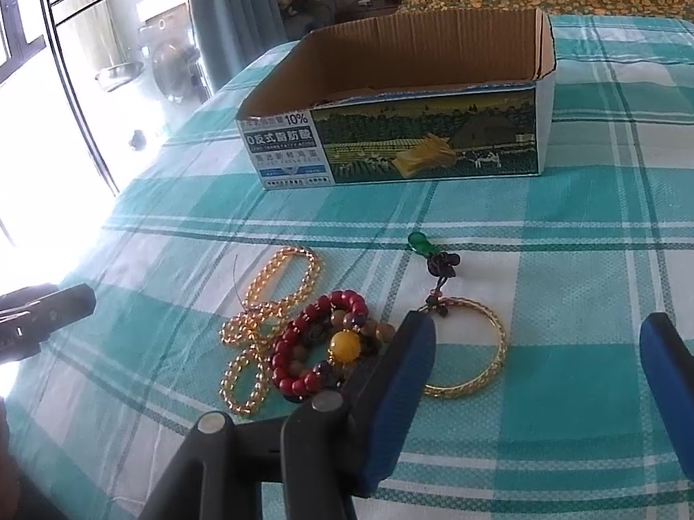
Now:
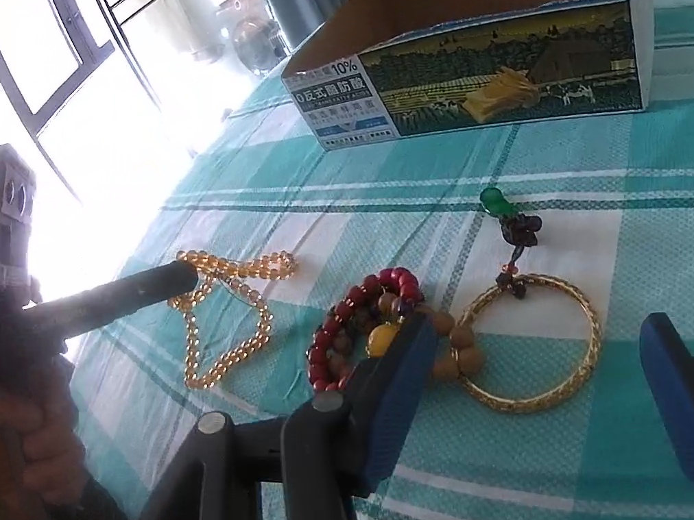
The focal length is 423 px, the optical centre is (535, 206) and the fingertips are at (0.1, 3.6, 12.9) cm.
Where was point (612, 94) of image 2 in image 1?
[515, 160]
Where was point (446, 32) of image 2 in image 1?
[387, 101]
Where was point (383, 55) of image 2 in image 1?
[332, 114]
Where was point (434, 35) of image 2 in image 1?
[377, 102]
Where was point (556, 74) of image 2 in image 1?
[472, 142]
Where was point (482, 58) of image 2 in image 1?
[413, 125]
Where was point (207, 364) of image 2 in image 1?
[164, 373]
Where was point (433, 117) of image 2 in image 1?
[366, 170]
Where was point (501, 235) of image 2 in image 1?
[426, 269]
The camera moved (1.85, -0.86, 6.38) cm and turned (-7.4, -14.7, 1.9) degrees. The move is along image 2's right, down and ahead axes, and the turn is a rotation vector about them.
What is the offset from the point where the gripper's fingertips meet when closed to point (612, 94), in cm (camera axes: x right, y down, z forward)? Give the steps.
Same point in image 1: (515, 160)
Lens distortion: too large to triangulate
Depth by eye ≈ 26.5 cm
Right of the camera ≈ 5.0 cm
Down from the camera ≈ -7.3 cm
From the fingertips = (right, down, depth) - fingertips = (5.0, -7.3, 26.5) - (0.1, 3.6, 12.9) = (4.9, -10.9, 13.6) cm
Is that point where the fingertips would close? no
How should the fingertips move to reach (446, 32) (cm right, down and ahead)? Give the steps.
Same point in image 1: (387, 101)
Lens distortion: too large to triangulate
Depth by eye ≈ 24.1 cm
Right of the camera ≈ -5.5 cm
Down from the camera ≈ -10.7 cm
From the fingertips = (right, down, depth) - fingertips = (-5.5, -10.7, 24.1) - (0.1, 3.6, 12.9) = (-5.6, -14.3, 11.2) cm
Is that point where the fingertips would close? no
